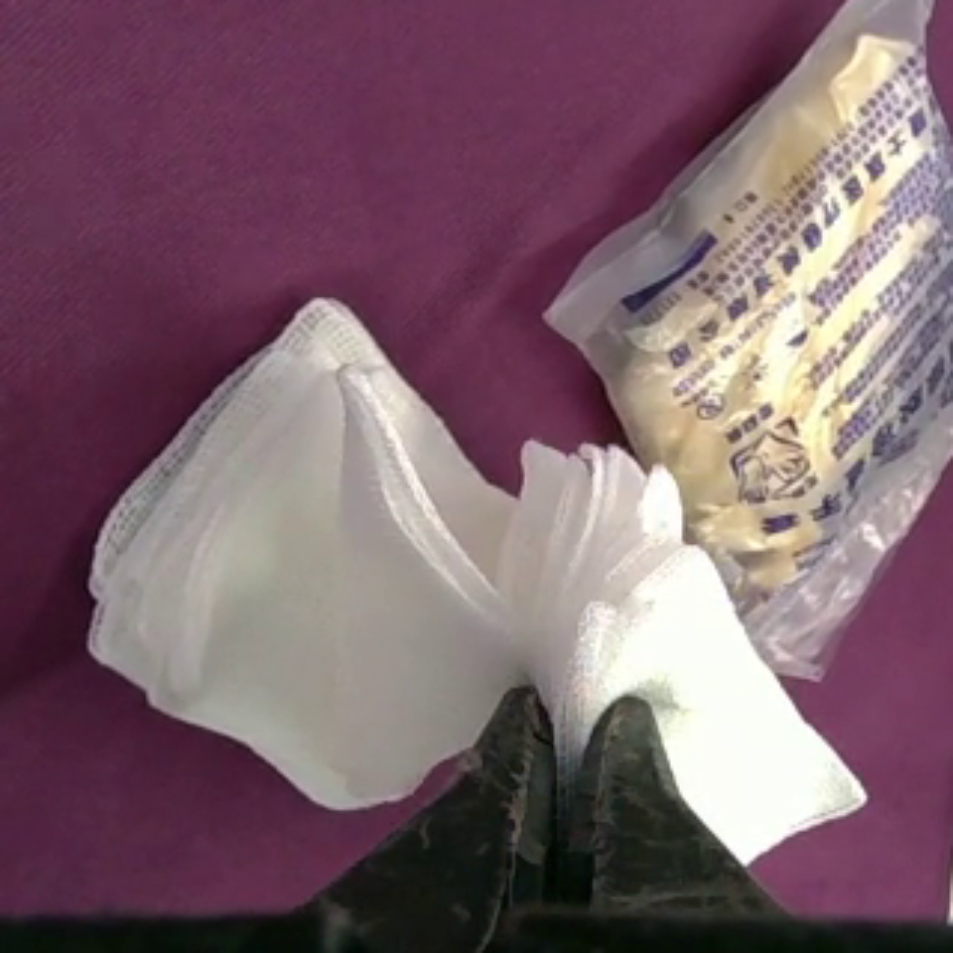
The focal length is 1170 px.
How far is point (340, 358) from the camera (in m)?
0.155
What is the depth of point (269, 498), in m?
0.150
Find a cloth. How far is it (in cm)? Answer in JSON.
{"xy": [49, 132], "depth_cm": 12.5}
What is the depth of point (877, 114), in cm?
19.3
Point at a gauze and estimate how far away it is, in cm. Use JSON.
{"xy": [323, 594], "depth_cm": 15.4}
